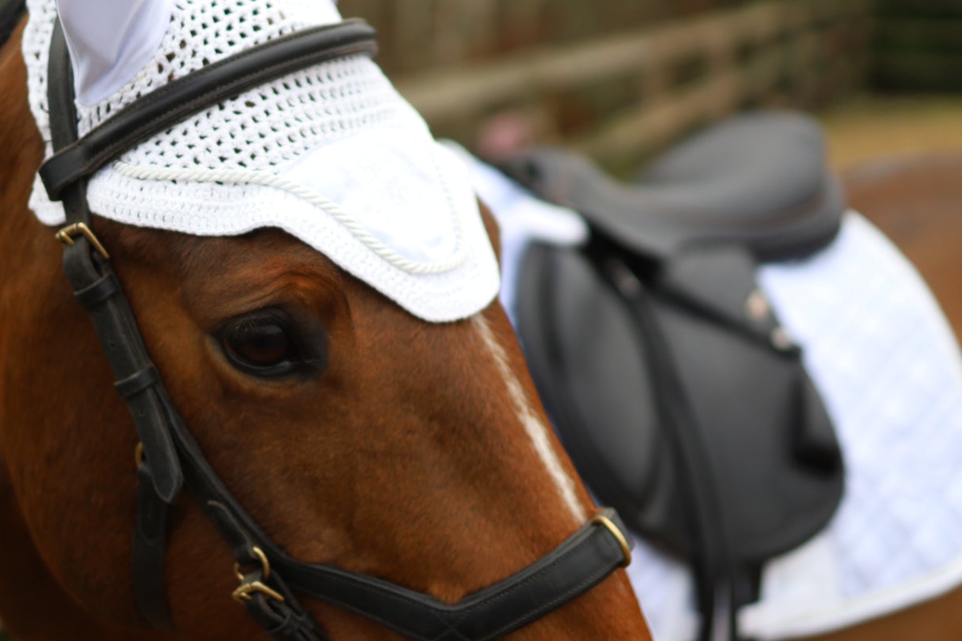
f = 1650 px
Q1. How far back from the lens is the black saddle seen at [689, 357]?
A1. 5.5ft, roughly.

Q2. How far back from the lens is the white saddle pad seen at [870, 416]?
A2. 5.8ft, roughly.

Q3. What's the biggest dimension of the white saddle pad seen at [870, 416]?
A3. 2.2ft or so.

